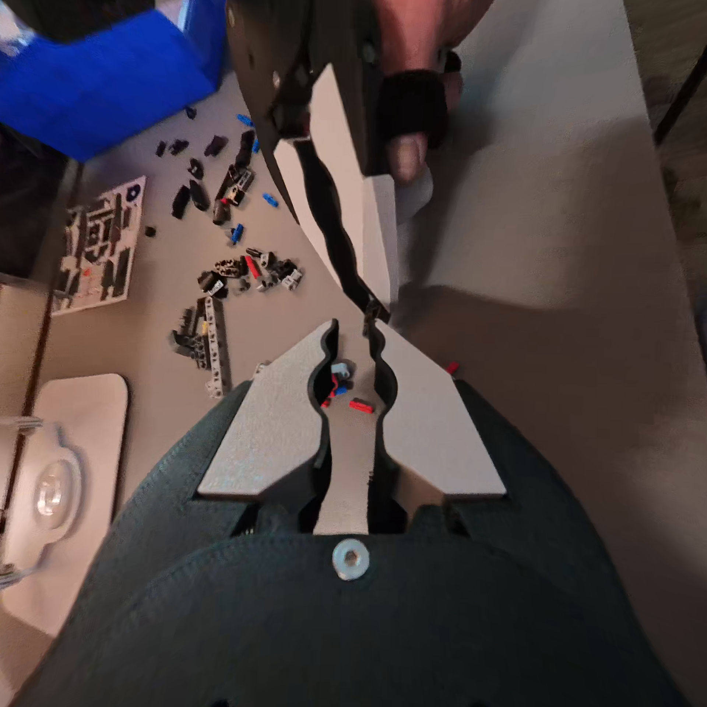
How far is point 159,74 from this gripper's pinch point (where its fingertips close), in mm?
354

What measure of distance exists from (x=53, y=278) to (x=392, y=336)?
0.50 m

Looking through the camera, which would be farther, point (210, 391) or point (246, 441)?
point (210, 391)

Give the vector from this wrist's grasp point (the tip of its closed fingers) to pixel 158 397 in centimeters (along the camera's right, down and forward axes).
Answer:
(-17.3, 5.5, 11.2)

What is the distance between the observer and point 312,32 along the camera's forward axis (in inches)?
4.32

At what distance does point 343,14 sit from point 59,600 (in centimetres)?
44.8

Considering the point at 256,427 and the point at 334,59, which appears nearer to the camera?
the point at 256,427

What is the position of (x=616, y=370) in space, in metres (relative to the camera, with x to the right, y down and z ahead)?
(0.121, 0.008, 0.137)

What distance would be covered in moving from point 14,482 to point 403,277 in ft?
1.61

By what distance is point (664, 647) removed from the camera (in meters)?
0.12

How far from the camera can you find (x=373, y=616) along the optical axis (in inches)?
1.69

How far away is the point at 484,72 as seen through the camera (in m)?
0.19

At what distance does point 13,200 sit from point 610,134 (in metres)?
0.64

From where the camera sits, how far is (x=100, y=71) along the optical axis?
291mm

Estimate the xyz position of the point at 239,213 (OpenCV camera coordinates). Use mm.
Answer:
(-102, -125, 264)

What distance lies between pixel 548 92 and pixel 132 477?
1.347 ft

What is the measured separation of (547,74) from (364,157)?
0.15 m

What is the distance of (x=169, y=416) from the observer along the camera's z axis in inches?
9.96

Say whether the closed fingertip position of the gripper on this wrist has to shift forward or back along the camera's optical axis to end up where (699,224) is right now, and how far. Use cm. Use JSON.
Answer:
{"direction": "forward", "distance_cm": 72.7}

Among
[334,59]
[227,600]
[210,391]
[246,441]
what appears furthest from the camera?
[210,391]

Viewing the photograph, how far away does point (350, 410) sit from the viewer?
187 mm

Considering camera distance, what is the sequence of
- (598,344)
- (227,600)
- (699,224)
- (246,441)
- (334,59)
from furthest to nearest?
(699,224) > (598,344) > (334,59) > (246,441) > (227,600)

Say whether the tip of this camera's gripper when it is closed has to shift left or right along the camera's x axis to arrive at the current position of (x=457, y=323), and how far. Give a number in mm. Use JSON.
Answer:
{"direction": "right", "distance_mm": 60}

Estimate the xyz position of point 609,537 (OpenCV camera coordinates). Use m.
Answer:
(0.110, 0.079, 0.127)

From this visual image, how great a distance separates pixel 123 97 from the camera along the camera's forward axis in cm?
31.7

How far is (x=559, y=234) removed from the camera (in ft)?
0.51

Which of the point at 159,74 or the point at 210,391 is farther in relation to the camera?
the point at 159,74
